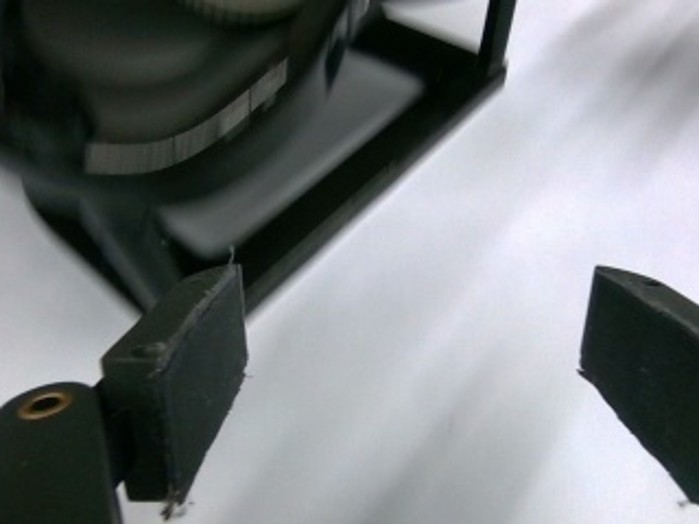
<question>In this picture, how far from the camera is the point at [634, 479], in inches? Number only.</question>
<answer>6.7</answer>
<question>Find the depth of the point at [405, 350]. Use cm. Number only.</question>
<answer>20.8</answer>
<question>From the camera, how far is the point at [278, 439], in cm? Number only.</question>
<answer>18.8</answer>
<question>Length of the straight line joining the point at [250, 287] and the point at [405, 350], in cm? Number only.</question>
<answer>7.6</answer>
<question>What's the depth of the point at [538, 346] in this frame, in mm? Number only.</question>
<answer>205</answer>
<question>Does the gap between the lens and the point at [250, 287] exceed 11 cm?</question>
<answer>yes</answer>
